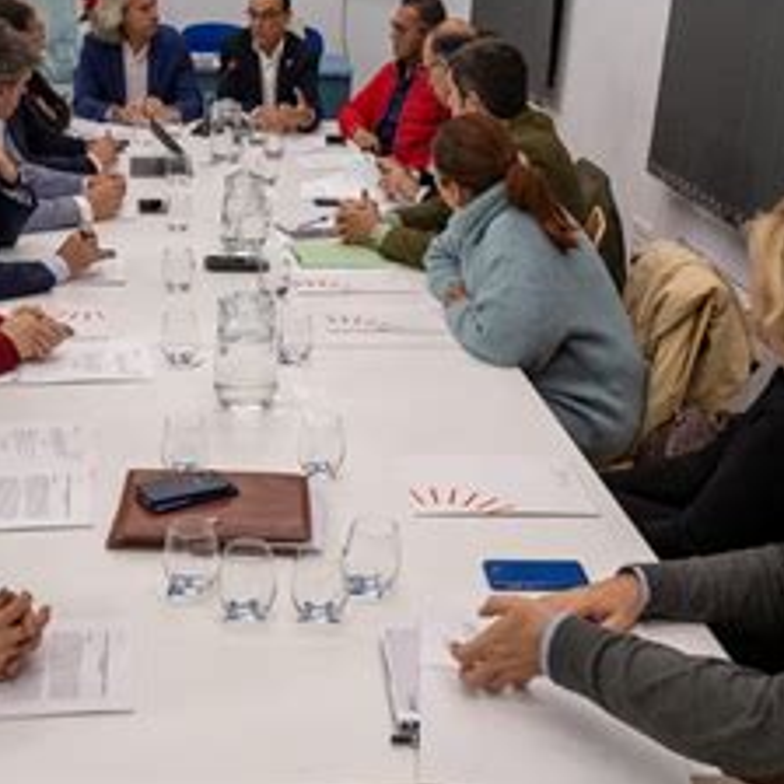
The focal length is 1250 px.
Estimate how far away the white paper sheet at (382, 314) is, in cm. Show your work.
Edges: (317, 321), (442, 315)
Real size ≈ 27.6 cm
Size in the image = √((442 - 317)² + (321 - 315)²) = 125 px
Distance from the camera = focal length · real size / size in the image = 1250 · 27.6 / 125 = 276.0 cm
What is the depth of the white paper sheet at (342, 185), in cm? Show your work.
Edges: (300, 192), (375, 181)
Real size ≈ 24.4 cm
Size in the image = √((375 - 300)² + (192 - 181)²) = 76 px
Distance from the camera = focal length · real size / size in the image = 1250 · 24.4 / 76 = 401.3 cm
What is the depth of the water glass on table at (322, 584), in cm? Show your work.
Edges: (318, 552), (318, 624)
Real size ≈ 9.5 cm
Size in the image = 624 - 552 = 72 px
Distance from the camera = focal length · real size / size in the image = 1250 · 9.5 / 72 = 164.9 cm
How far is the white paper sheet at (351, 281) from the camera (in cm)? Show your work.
Edges: (295, 284), (423, 278)
Real size ≈ 31.4 cm
Size in the image = √((423 - 295)² + (284 - 278)²) = 128 px
Distance from the camera = focal length · real size / size in the image = 1250 · 31.4 / 128 = 306.6 cm
